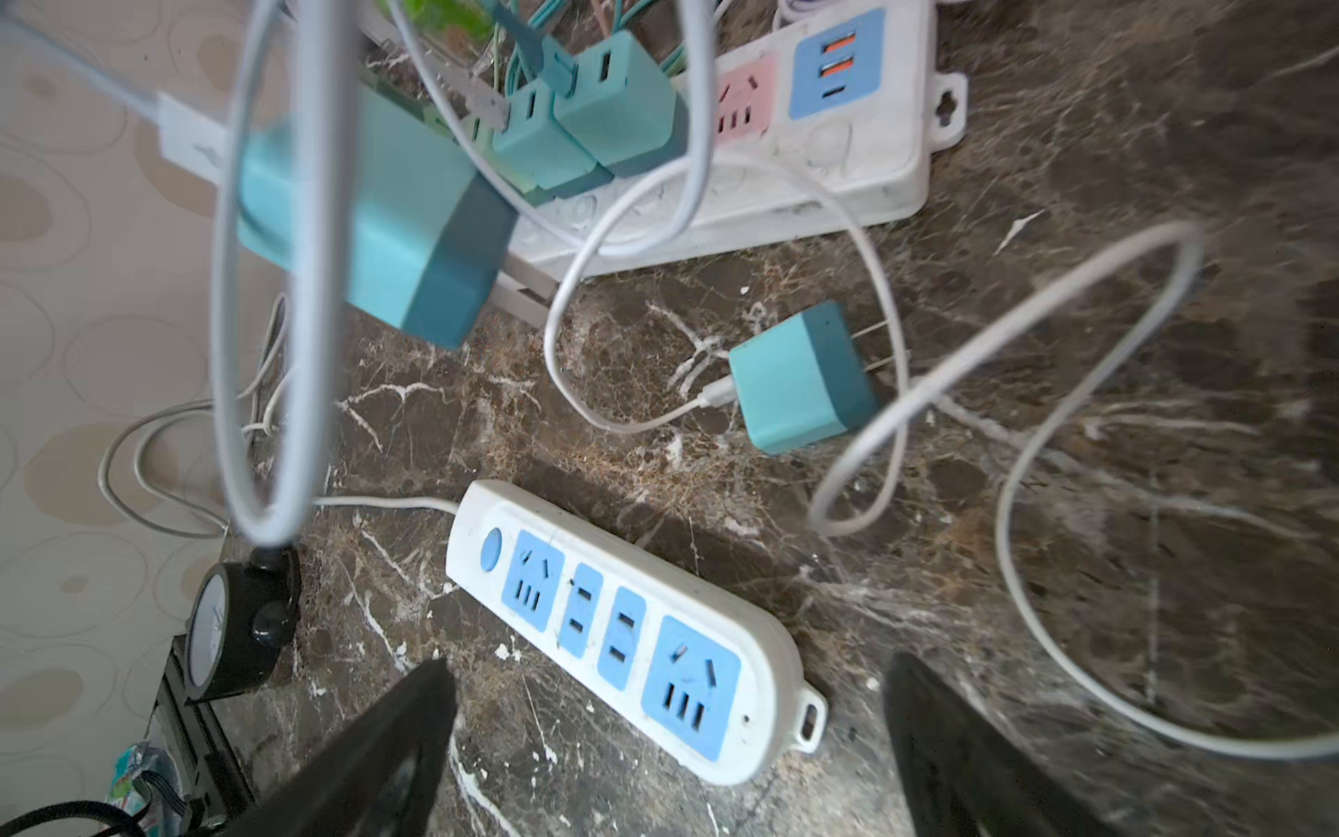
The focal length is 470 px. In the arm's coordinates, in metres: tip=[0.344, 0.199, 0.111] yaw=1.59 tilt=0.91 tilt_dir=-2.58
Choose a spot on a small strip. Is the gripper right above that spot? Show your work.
Small strip: at (622, 630)
Where the gripper would land: (815, 628)
Error right in the picture: about -0.068 m
Error up in the picture: about -0.003 m
Picture right, in the arm's axes = (cos(yaw), sin(yaw)) = (cos(1.59), sin(1.59)) = (-0.019, 1.000)
Picture up, in the arm's axes = (-sin(yaw), cos(yaw)) = (-1.000, -0.019)
Move = error right * picture right + error up * picture up = -0.068 * (-0.019, 1.000) + (-0.003) * (-1.000, -0.019) = (0.004, -0.068) m
Target = tip + move = (0.344, 0.199) + (0.004, -0.068) = (0.348, 0.131) m
Length of the move = sqrt(0.004^2 + (-0.068)^2) = 0.068 m
Lined up (within 0.02 m)? 0.068 >= 0.02, so no
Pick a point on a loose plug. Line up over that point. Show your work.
Loose plug: at (797, 376)
Where the gripper would land: (815, 628)
Error right in the picture: about 0.011 m, ignoring height (the point only appears left of the landing spot because of the viewpoint)
Error up in the picture: about 0.077 m
Picture right, in the arm's axes = (cos(yaw), sin(yaw)) = (cos(1.59), sin(1.59)) = (-0.019, 1.000)
Picture up, in the arm's axes = (-sin(yaw), cos(yaw)) = (-1.000, -0.019)
Move = error right * picture right + error up * picture up = 0.011 * (-0.019, 1.000) + 0.077 * (-1.000, -0.019) = (-0.077, 0.010) m
Target = tip + move = (0.344, 0.199) + (-0.077, 0.010) = (0.267, 0.209) m
Length of the move = sqrt((-0.077)^2 + 0.010^2) = 0.078 m
Lined up before moving (within 0.02 m)? 0.078 >= 0.02, so no
